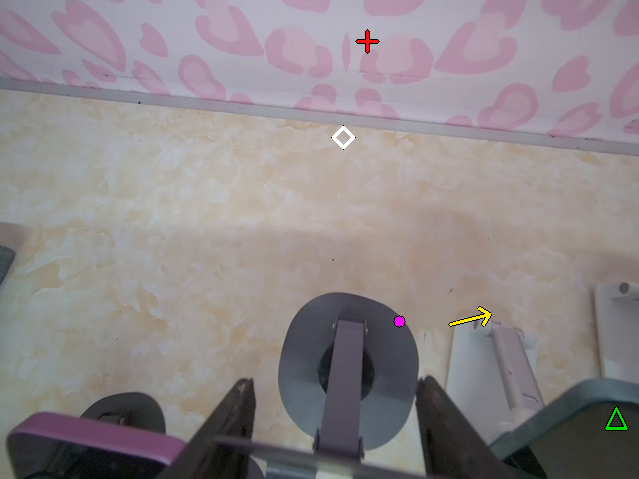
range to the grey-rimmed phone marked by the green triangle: 9.1 centimeters
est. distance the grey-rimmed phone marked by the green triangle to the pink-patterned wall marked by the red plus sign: 31.2 centimeters
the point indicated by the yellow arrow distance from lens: 23.3 centimeters
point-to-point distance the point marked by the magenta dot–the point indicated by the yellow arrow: 12.2 centimeters
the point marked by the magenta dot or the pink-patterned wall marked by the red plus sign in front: The point marked by the magenta dot
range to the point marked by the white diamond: 31.7 centimeters
